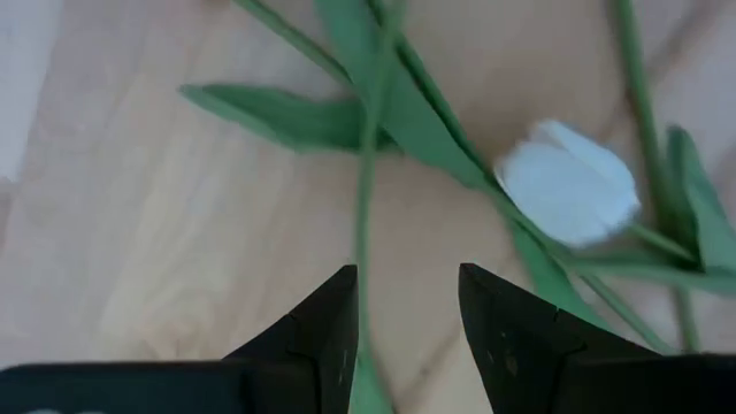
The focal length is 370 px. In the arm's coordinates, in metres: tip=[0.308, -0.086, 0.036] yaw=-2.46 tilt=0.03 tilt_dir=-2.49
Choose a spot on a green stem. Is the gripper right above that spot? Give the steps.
Green stem: at (365, 219)
Where the gripper would land: (393, 221)
Offset right in the image ≈ -0.011 m
Offset up in the image ≈ 0.001 m
Image right, in the arm's axes = (cos(yaw), sin(yaw)) = (cos(-2.46), sin(-2.46)) = (-0.777, -0.630)
Image up, in the arm's axes = (-sin(yaw), cos(yaw)) = (0.630, -0.777)
Move = offset right * image right + offset up * image up = -0.011 * (-0.777, -0.630) + 0.001 * (0.630, -0.777) = (0.009, 0.006) m
Goal = tip + move = (0.308, -0.086) + (0.009, 0.006) = (0.317, -0.080) m
Length of the move = sqrt(0.009^2 + 0.006^2) = 0.011 m
Lined up (within 0.02 m)? 0.011 < 0.02, so yes
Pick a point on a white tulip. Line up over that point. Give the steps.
White tulip: at (569, 196)
Where the gripper would land: (393, 221)
Offset right in the image ≈ 0.055 m
Offset up in the image ≈ 0.019 m
Image right, in the arm's axes = (cos(yaw), sin(yaw)) = (cos(-2.46), sin(-2.46)) = (-0.777, -0.630)
Image up, in the arm's axes = (-sin(yaw), cos(yaw)) = (0.630, -0.777)
Move = offset right * image right + offset up * image up = 0.055 * (-0.777, -0.630) + 0.019 * (0.630, -0.777) = (-0.031, -0.049) m
Goal = tip + move = (0.308, -0.086) + (-0.031, -0.049) = (0.277, -0.135) m
Length of the move = sqrt((-0.031)^2 + (-0.049)^2) = 0.058 m
Lined up already (within 0.02 m)? 0.058 >= 0.02, so no
